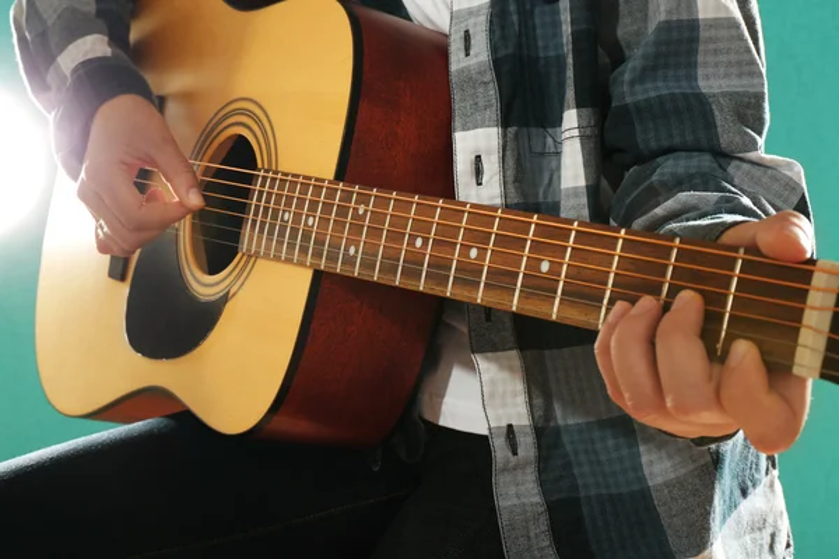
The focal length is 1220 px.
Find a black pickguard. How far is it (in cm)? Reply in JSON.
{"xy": [167, 305], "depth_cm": 85.8}
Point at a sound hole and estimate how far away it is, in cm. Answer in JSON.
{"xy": [224, 206], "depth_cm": 83.4}
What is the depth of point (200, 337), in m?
0.82
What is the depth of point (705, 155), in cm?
65.4
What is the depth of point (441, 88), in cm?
76.2
